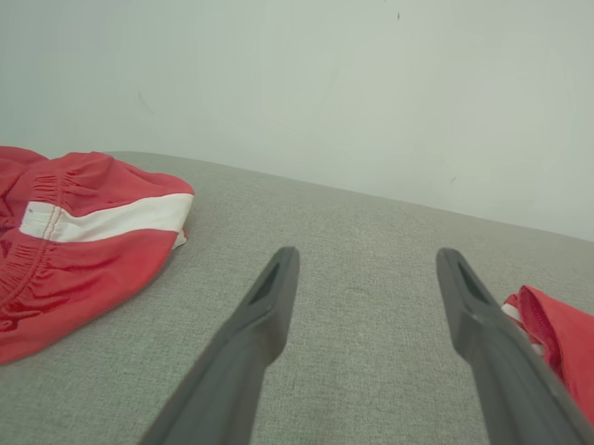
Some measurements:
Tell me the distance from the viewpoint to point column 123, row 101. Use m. 0.656 m
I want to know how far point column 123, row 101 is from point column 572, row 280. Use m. 0.736 m
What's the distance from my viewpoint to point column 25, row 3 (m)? 0.608 m
